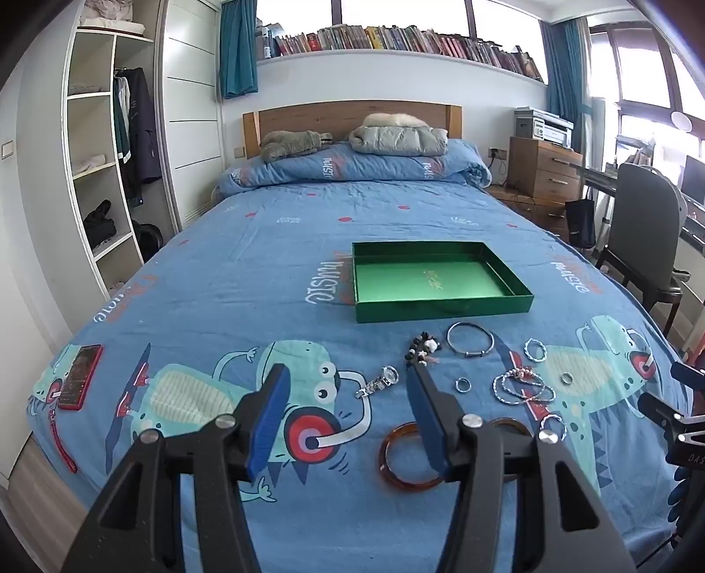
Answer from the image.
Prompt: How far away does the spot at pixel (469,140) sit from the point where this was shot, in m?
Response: about 1.703m

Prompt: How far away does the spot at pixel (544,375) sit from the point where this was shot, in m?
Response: about 0.288m

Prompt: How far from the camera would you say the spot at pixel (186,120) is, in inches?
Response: about 47.9in

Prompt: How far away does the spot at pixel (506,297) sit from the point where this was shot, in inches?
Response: about 14.8in

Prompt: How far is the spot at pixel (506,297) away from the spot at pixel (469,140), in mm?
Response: about 1852mm

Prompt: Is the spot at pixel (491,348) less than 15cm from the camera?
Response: nope

